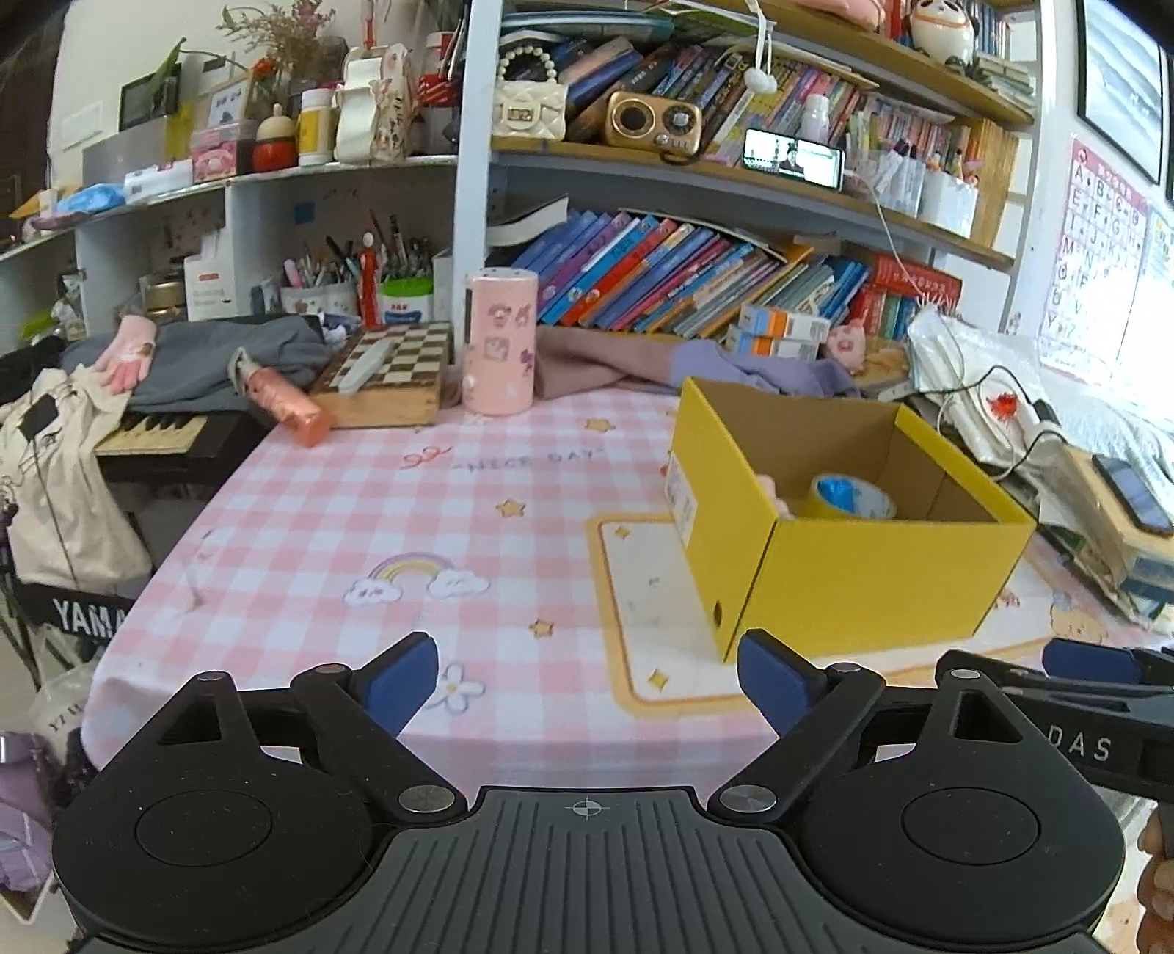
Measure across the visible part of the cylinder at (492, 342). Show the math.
Actual span: about 7.2 cm
Endpoints: (468, 341), (535, 344)
Span in the image = sqrt((535 - 468)^2 + (344 - 341)^2) = 67 px
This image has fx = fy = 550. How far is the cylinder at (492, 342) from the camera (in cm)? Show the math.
Distance = focal length * actual span / span in the image = 550 * 7.2 / 67 = 59.1 cm
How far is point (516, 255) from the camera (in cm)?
73.4
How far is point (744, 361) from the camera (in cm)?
73.9
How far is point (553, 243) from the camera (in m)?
0.73
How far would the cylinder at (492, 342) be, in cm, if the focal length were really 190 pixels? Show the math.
Distance = focal length * actual span / span in the image = 190 * 7.2 / 67 = 20.4 cm
